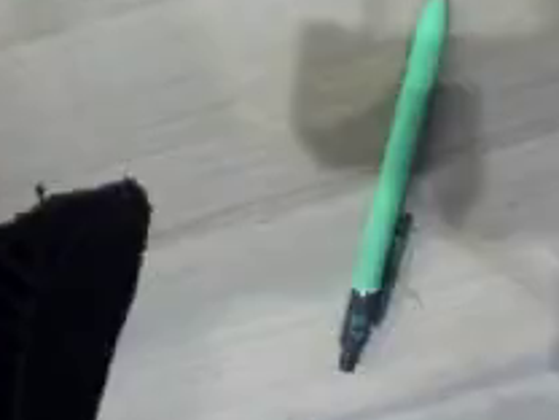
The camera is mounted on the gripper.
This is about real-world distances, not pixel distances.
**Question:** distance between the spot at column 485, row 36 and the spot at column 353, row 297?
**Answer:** Approximately 109 mm

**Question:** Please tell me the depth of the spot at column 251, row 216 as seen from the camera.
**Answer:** Approximately 383 mm

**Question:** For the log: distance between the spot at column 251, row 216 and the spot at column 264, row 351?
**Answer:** Approximately 55 mm

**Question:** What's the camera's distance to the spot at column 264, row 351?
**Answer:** Approximately 396 mm

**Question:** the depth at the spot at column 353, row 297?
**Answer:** Approximately 374 mm

